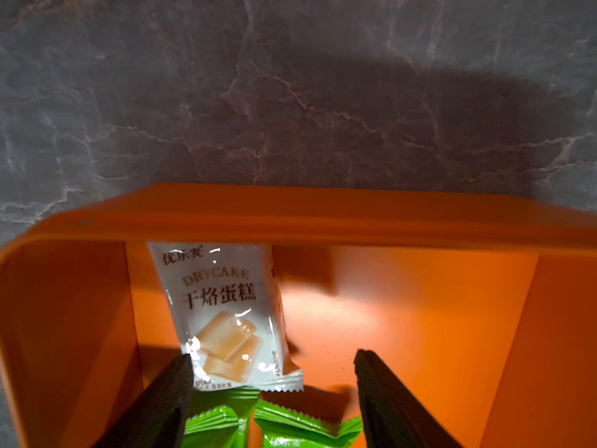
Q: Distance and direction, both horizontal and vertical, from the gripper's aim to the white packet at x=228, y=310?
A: 19 mm left and 13 mm up.
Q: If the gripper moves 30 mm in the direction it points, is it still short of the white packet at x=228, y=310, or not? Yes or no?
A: no
